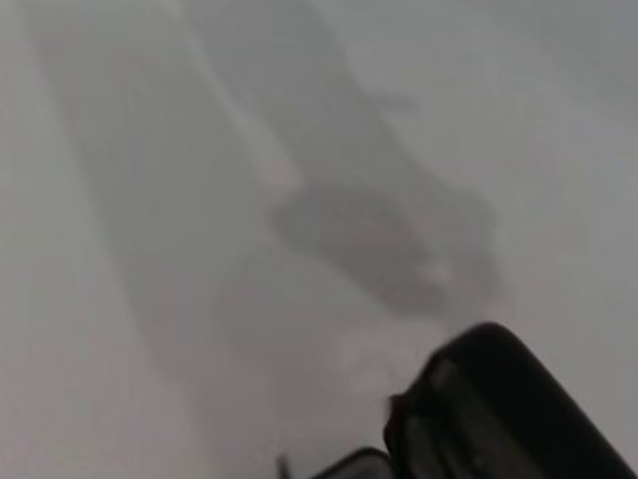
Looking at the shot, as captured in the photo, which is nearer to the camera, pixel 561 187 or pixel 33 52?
pixel 33 52

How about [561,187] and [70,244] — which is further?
[561,187]

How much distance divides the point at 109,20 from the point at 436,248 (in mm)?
140

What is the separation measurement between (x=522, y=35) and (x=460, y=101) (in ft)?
0.290

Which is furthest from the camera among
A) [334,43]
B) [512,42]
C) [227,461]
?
[512,42]

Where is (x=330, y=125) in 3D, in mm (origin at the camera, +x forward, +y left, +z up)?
(325, -4, 43)

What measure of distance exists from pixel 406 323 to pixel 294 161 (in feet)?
0.230

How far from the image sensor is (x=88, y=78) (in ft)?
0.938

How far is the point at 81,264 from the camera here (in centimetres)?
24.1

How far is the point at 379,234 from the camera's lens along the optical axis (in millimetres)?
300

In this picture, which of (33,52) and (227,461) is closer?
(227,461)

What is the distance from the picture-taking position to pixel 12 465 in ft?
0.660

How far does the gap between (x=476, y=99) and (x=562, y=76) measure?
0.074 m

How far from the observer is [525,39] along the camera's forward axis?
0.438 m

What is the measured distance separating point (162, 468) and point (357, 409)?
6.1 cm

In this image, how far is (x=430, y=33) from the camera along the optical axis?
1.313ft

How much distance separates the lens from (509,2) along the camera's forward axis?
1.493 ft

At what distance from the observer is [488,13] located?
1.435 feet

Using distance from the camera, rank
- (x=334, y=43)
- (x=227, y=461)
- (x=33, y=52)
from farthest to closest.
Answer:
(x=334, y=43) > (x=33, y=52) > (x=227, y=461)

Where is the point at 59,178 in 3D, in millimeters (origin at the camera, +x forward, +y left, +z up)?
(255, 75, 18)

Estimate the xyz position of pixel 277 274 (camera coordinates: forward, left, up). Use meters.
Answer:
(0.268, 0.013, -0.011)

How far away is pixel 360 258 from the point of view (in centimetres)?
28.8

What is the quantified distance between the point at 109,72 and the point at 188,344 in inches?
4.12
